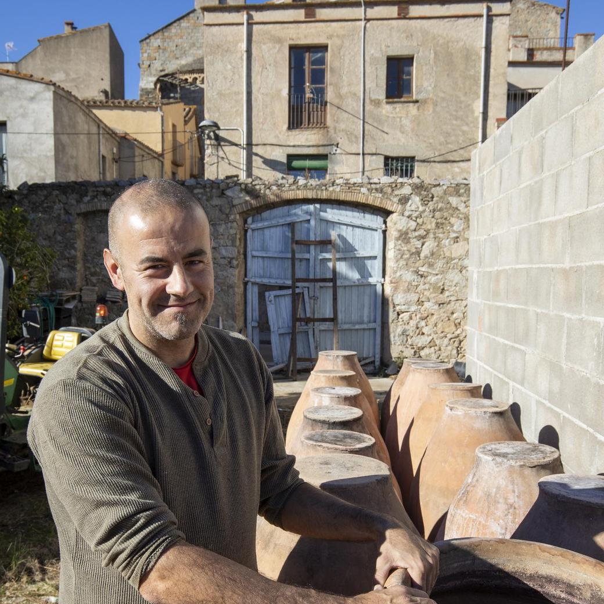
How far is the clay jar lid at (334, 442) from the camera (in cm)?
304.9
